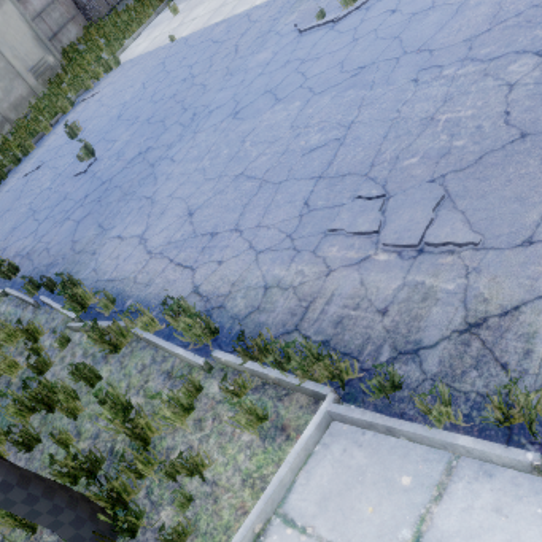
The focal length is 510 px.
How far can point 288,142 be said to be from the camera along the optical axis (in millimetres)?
7516

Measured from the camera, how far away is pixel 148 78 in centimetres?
1435

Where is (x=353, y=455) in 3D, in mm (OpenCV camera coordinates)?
(596, 1341, 3541)

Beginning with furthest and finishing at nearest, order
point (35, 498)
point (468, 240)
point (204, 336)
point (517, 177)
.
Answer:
point (204, 336) > point (517, 177) > point (468, 240) > point (35, 498)

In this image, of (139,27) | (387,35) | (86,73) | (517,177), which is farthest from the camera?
(139,27)

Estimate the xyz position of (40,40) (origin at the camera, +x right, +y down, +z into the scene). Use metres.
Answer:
(-9.23, -8.95, 21.59)

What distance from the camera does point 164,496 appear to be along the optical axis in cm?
410

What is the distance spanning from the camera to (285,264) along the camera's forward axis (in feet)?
18.3

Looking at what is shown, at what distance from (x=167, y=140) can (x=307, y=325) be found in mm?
6677

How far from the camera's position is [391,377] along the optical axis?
3.68 meters

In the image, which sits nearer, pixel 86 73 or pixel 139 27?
pixel 86 73

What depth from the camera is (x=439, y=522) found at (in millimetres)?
2944

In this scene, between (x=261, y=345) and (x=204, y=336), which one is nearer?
(x=261, y=345)

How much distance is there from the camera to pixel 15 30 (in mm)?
20881

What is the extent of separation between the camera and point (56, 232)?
10.1 meters

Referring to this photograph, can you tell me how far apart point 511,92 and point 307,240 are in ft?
8.19

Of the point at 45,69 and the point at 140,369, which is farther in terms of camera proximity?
the point at 45,69

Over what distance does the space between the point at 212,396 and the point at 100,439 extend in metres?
1.40

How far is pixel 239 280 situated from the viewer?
579 cm

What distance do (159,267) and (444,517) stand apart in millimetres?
4998

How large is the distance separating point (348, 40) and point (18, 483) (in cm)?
805

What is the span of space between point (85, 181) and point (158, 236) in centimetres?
459

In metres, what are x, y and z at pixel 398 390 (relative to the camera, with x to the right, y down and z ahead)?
(0.94, 0.91, 3.75)
